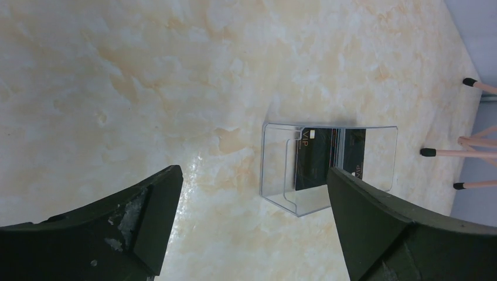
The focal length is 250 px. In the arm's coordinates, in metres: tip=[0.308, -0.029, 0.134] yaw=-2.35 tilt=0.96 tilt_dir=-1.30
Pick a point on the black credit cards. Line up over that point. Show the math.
Black credit cards: pixel (313, 167)
Where the gripper would land: (181, 152)
Error right in the picture ≈ 0.183 m
Error up in the picture ≈ -0.033 m
Picture right, in the arm's axes = (cos(yaw), sin(yaw)) = (cos(-2.35), sin(-2.35)) = (-0.703, -0.711)
Picture up, in the arm's axes = (-sin(yaw), cos(yaw)) = (0.711, -0.703)
Move = error right × picture right + error up × picture up = 0.183 × (-0.703, -0.711) + (-0.033) × (0.711, -0.703) = (-0.152, -0.107) m
Target = tip + move = (0.308, -0.029) + (-0.152, -0.107) = (0.156, -0.136) m
Length of the move = √((-0.152)² + (-0.107)²) = 0.186 m
Lined up before the move (within 0.02 m)? 0.186 ≥ 0.02, so no
